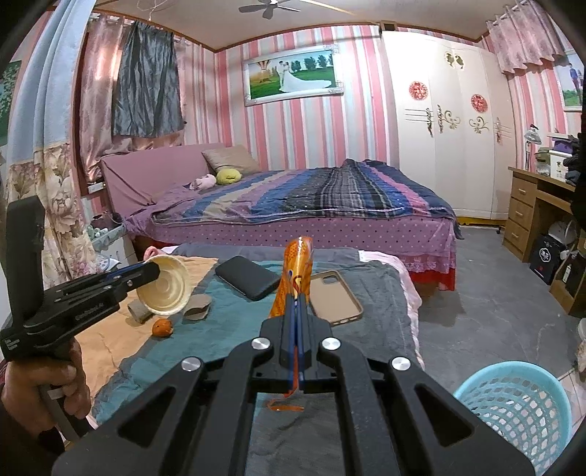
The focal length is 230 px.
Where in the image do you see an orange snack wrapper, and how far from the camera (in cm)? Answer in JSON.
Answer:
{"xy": [295, 271], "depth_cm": 12.9}

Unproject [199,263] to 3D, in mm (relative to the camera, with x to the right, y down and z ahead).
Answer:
(-242, 60, 545)

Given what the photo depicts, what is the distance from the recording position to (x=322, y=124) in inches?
100.58

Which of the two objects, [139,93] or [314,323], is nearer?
[314,323]

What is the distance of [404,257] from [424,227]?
161mm

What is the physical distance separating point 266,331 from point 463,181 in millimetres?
2560

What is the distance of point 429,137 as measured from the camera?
1.767m

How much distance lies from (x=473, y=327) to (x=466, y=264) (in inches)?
26.58

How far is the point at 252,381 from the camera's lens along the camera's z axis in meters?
0.065

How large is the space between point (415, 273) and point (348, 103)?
7.657ft

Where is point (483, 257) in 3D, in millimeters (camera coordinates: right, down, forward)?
(1489, 136, 1300)

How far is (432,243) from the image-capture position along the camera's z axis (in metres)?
0.845

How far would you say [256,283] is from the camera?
1.447ft

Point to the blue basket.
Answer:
(513, 410)

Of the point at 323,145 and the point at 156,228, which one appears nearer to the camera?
the point at 156,228

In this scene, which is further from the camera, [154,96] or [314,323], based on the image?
[154,96]

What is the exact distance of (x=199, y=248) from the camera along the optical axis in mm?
637

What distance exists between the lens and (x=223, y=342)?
314 mm

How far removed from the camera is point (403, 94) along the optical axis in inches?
66.18
